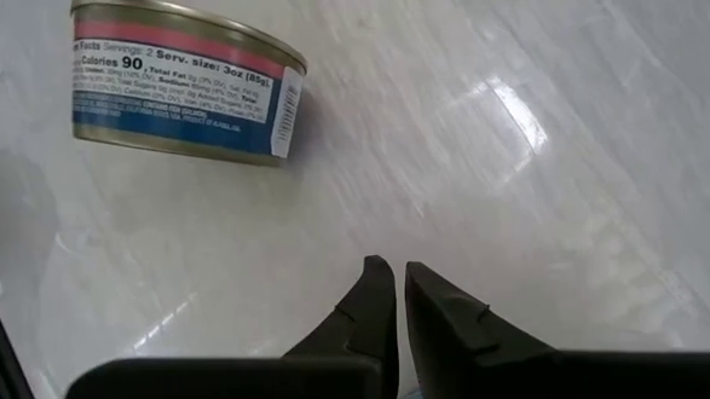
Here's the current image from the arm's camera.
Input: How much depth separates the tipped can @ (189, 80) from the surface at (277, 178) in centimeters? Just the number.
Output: 7.8
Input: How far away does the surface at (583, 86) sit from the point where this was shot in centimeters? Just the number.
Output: 16.5
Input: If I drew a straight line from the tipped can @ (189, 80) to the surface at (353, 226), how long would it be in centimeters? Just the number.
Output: 9.7
